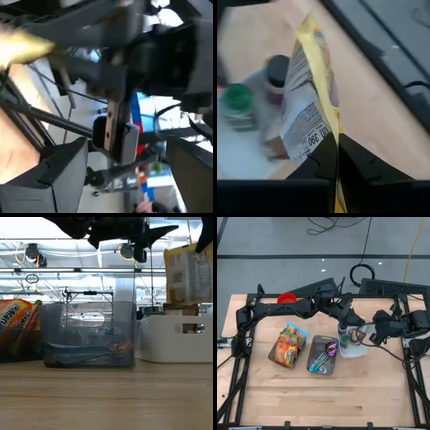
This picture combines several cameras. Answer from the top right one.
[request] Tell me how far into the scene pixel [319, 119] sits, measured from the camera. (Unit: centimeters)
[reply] Maybe 10.7 centimeters.
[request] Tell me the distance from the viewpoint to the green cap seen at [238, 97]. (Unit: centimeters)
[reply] The depth is 24.8 centimeters.
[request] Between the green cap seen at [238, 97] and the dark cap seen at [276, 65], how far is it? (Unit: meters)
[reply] I get 0.071 meters.
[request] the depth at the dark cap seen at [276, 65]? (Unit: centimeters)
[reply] Around 27.5 centimeters.
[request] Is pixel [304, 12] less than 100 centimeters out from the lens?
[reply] yes
